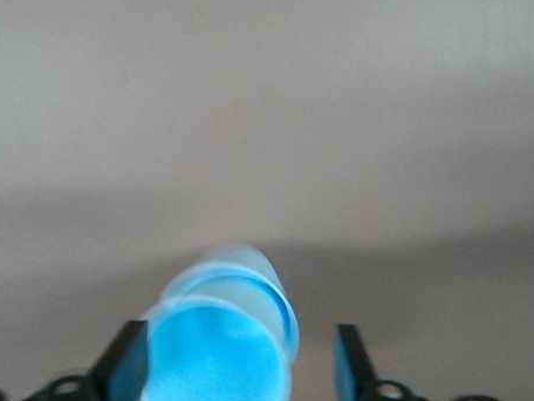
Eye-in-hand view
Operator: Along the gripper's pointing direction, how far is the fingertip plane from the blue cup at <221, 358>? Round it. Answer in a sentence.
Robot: The approach depth from the fingertips to the blue cup at <221, 358> is about 4 cm.
